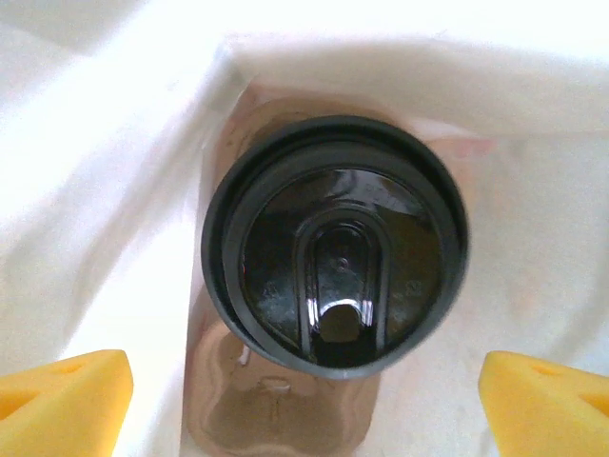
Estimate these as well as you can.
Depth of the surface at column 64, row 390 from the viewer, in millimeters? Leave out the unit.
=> 70
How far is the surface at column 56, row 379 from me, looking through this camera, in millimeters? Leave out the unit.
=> 74
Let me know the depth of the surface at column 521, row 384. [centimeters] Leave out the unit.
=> 7.7
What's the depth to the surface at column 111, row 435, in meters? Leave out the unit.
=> 0.086
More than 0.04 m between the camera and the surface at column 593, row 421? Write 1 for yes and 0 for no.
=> 1
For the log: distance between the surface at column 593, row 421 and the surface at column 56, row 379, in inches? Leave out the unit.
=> 3.8
